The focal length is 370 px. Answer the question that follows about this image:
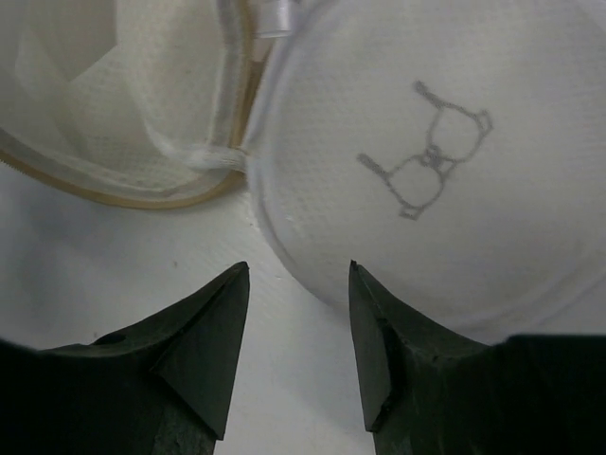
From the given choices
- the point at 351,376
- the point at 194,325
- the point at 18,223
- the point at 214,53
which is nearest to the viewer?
the point at 194,325

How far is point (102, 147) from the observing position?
0.210 meters

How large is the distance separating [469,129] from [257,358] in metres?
0.161

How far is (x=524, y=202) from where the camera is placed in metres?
0.156

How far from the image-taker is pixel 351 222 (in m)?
0.174

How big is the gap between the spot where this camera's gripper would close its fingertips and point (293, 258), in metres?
0.031

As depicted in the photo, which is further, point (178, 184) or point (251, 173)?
point (178, 184)

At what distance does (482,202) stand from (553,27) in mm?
76

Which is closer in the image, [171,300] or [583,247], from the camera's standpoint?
[583,247]

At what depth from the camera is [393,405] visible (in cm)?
6.7

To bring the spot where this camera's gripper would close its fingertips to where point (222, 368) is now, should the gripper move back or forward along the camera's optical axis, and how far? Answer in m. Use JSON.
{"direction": "back", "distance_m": 0.044}

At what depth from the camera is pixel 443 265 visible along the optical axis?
0.550 feet

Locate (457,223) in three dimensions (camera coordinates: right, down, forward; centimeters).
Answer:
(6.5, -0.1, 16.3)

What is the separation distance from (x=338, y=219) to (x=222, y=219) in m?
0.068

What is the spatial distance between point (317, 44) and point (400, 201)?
76 millimetres

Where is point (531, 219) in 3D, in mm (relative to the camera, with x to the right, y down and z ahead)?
(93, -3, 155)

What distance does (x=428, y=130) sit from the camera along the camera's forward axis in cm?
16.2

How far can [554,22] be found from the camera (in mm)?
150

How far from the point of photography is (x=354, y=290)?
0.125 m

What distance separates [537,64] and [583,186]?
2.11 inches

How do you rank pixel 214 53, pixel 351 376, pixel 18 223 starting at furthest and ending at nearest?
pixel 18 223 → pixel 351 376 → pixel 214 53

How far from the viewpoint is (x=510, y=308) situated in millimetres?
163

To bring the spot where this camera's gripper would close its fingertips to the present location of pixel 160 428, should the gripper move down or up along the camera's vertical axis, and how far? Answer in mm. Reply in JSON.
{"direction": "down", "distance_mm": 19}

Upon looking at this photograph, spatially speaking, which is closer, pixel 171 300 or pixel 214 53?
pixel 214 53

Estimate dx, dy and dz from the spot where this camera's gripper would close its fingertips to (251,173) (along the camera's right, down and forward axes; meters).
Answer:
(-0.021, -0.042, 0.018)

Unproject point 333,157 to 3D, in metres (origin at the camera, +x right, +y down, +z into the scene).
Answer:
(0.010, -0.031, 0.169)

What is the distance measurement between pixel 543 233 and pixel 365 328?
4.02 inches
